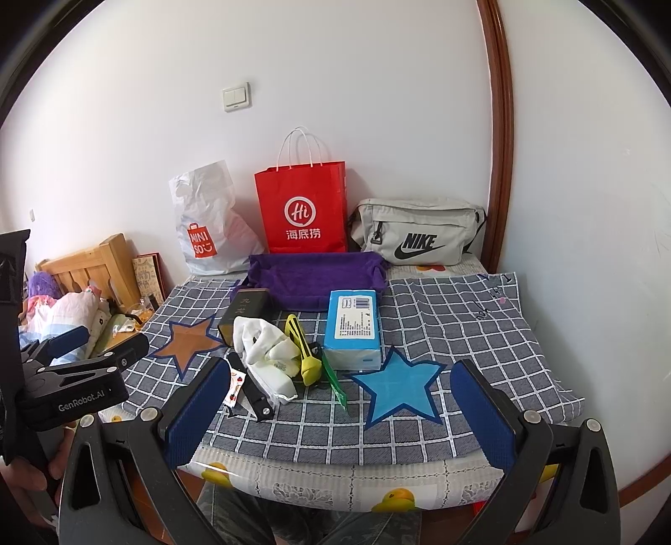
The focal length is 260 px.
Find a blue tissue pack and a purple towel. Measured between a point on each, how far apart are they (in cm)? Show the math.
Blue tissue pack: pixel (352, 328), depth ≈ 42.3 cm
Purple towel: pixel (299, 281), depth ≈ 65.9 cm
Offset in the image plane ≈ 15.1 cm
Depth offset = 65.9 − 42.3 = 23.6 cm
Straight-line distance = √(offset in the image plane² + depth offset²) = √(15.1² + 23.6²) = 28.0 cm
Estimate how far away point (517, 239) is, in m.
0.646
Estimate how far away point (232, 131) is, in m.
0.646
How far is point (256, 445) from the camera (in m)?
0.299
